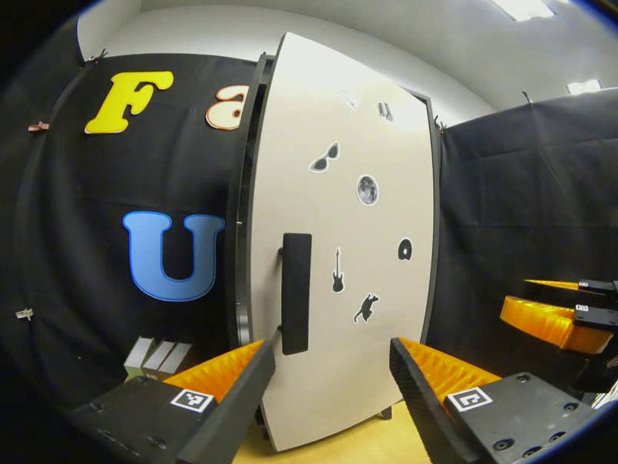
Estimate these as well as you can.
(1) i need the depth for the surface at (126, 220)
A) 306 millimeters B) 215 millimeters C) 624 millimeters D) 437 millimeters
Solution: C
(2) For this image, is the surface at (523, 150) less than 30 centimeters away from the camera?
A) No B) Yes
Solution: A
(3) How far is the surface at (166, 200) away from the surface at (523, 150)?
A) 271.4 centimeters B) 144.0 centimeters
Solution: B
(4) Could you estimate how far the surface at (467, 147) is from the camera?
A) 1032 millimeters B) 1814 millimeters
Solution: A
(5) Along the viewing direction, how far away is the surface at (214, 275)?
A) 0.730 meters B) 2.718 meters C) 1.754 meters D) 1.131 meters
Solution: A
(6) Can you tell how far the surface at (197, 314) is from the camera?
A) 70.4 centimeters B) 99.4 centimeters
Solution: A
